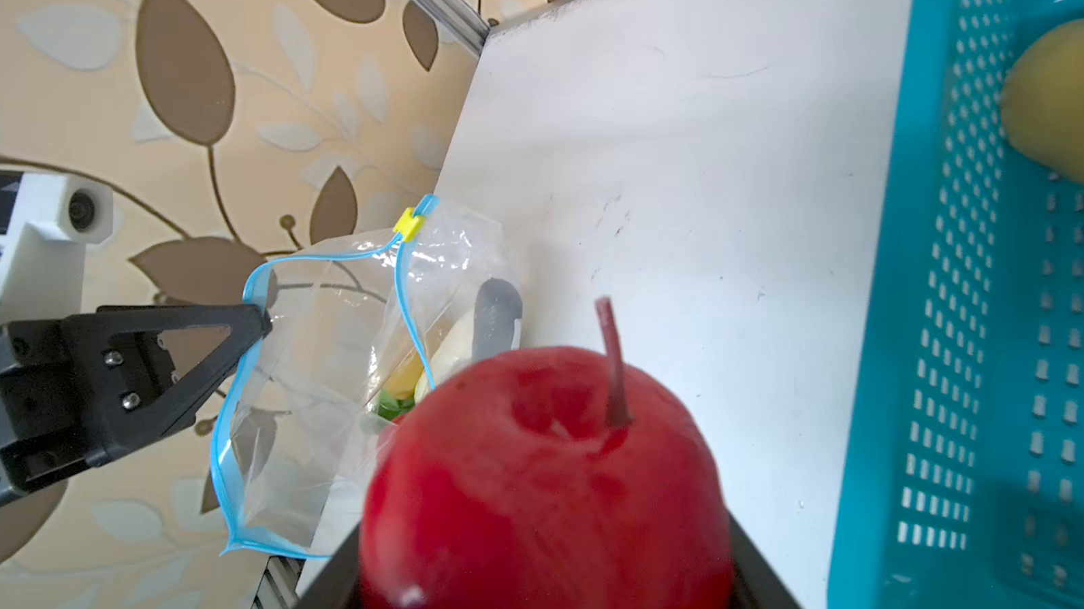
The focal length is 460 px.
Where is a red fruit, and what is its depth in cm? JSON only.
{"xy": [547, 547], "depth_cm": 5.7}
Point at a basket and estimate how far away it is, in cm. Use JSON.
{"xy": [1006, 561], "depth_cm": 19.3}
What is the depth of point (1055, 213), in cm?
21.8
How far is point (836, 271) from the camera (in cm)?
27.3
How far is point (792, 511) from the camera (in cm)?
24.8
